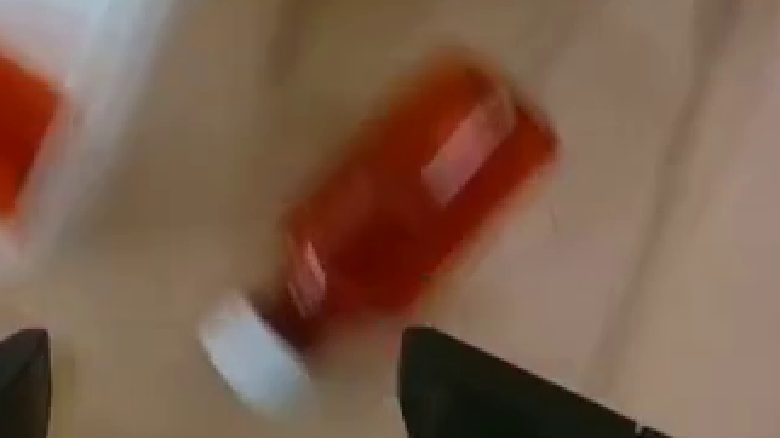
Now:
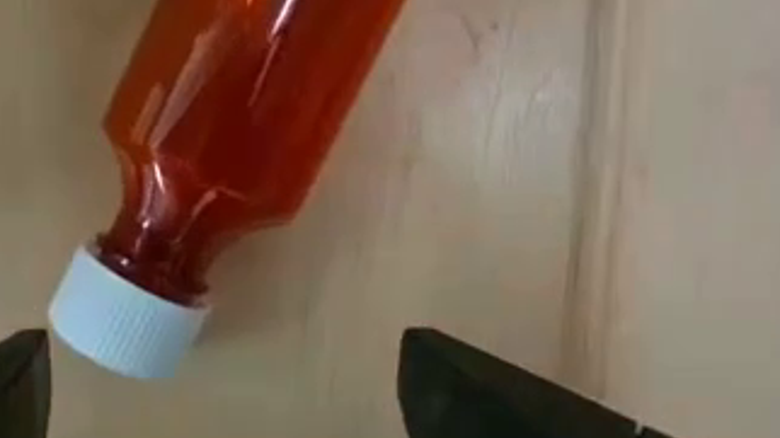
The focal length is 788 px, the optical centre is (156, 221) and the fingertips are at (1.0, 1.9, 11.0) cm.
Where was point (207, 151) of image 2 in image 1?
[349, 254]
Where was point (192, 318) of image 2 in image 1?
[308, 367]
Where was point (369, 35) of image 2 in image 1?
[488, 212]
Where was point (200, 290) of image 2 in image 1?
[317, 346]
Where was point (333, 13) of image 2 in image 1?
[469, 192]
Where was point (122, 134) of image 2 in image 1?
[297, 228]
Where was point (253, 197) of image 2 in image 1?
[377, 296]
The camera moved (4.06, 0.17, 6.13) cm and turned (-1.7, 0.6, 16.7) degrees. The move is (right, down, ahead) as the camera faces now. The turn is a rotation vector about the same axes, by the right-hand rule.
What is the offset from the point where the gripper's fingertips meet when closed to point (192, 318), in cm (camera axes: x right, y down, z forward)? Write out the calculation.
Same point in image 1: (308, 367)
Lens distortion: small
Without the rotation = (308, 367) rotated by (1.7, -0.6, -16.7) degrees = (331, 295)
Disparity in x = 331 − 192 = 139 px
Pixels from centre = 331 − 156 = 175 px
Depth = (focal length × move right − pixels from centre × move ahead) / disparity = (788 × 4.06 − 175 × 6.13) / 139 = (3199.28 − 1072.75) / 139 = 2126.53 / 139 = 15.3 cm
Right of the camera = (x − centre x) × depth / focal length = (192 − 156) × 15.3 / 788 = 0.7 cm
Down from the camera = (y − centre y) × depth / focal length = (318 − 221) × 15.3 / 788 = 1.9 cm
From the fingertips = (right, down, depth) − fingertips = (0.7, 1.9, 15.3) − (1.0, 1.9, 11.0) = (-0.3, 0.0, 4.3) cm
Is that point where the fingertips would close? no
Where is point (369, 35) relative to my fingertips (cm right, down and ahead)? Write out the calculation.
Same point in image 1: (488, 212)
Lens distortion: small
Without the rotation = (488, 212) rotated by (1.7, -0.6, -16.7) degrees = (459, 95)
Disparity in x = 459 − 369 = 90 px
Pixels from centre = 459 − 156 = 303 px
Depth = (focal length × move right − pixels from centre × move ahead) / disparity = (788 × 4.06 − 303 × 6.13) / 90 = (3199.28 − 1857.39) / 90 = 1341.89 / 90 = 14.9 cm
Right of the camera = (x − centre x) × depth / focal length = (369 − 156) × 14.9 / 788 = 4.0 cm
Down from the camera = (y − centre y) × depth / focal length = (35 − 221) × 14.9 / 788 = -3.5 cm
From the fingertips = (right, down, depth) − fingertips = (4.0, -3.5, 14.9) − (1.0, 1.9, 11.0) = (3.0, -5.4, 3.9) cm
Is that point where the fingertips would close? no
